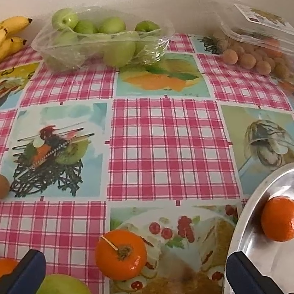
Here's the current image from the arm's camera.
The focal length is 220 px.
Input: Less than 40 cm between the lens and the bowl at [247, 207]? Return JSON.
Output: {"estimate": true}
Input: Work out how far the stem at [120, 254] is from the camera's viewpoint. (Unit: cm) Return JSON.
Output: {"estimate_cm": 12.5}
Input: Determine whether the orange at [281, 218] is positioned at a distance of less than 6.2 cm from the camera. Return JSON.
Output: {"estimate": false}
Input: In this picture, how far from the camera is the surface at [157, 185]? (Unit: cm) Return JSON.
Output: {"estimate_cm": 18.8}
